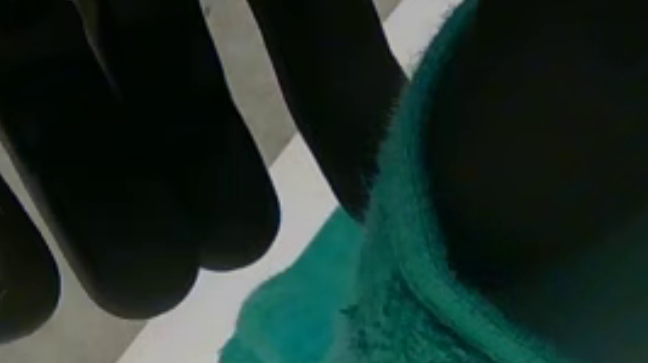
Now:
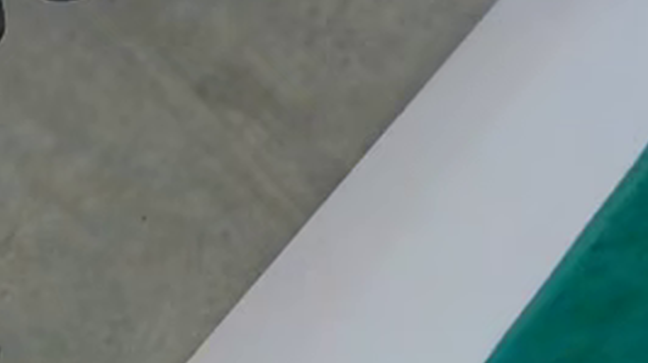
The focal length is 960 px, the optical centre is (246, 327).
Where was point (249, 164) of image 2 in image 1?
out of view
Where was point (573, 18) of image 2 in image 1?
out of view
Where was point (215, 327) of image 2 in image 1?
out of view
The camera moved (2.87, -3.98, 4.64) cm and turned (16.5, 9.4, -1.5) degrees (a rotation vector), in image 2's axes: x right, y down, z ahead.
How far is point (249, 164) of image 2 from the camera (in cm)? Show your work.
In image 1: out of view, so can't triangulate
Depth ~ 67.0 cm
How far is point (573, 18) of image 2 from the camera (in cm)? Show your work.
In image 1: out of view, so can't triangulate
Depth ~ 56.4 cm
